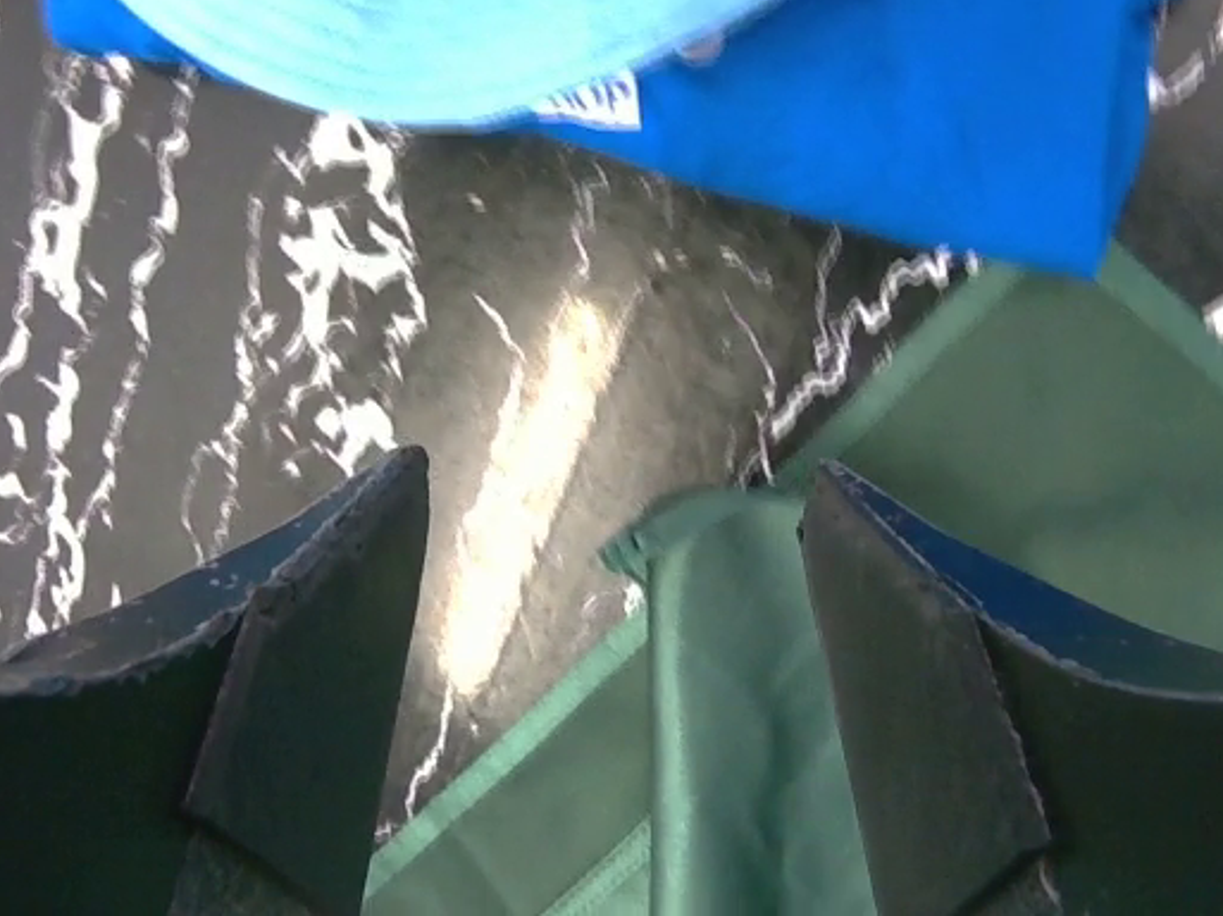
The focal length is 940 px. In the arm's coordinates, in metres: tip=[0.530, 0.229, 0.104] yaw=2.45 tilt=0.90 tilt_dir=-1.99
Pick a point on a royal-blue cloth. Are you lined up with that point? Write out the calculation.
Royal-blue cloth: at (942, 91)
Spot straight below the gripper: (727, 425)
Offset right in the picture ≈ 0.052 m
Offset up in the picture ≈ 0.072 m
Picture right, in the arm's axes = (cos(yaw), sin(yaw)) = (cos(2.45), sin(2.45)) = (-0.770, 0.638)
Picture up, in the arm's axes = (-sin(yaw), cos(yaw)) = (-0.638, -0.770)
Move = offset right · picture right + offset up · picture up = 0.052 · (-0.770, 0.638) + 0.072 · (-0.638, -0.770) = (-0.086, -0.022) m
Goal = tip + move = (0.530, 0.229) + (-0.086, -0.022) = (0.444, 0.207) m
Distance to move = √((-0.086)² + (-0.022)²) = 0.089 m
Lined up (within 0.02 m)? 0.089 ≥ 0.02, so no
